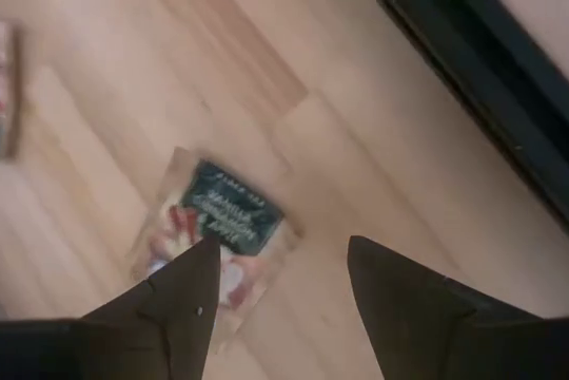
What tool-frame translation puts the tip on the black frame rail at [511, 116]?
(A) 0.07 m right; 0.04 m down; 0.01 m forward
(B) 0.07 m left; 0.04 m up; 0.01 m forward
(C) 0.07 m left; 0.04 m down; 0.01 m forward
(D) 0.07 m right; 0.04 m up; 0.01 m forward
(D) 0.07 m right; 0.04 m up; 0.01 m forward
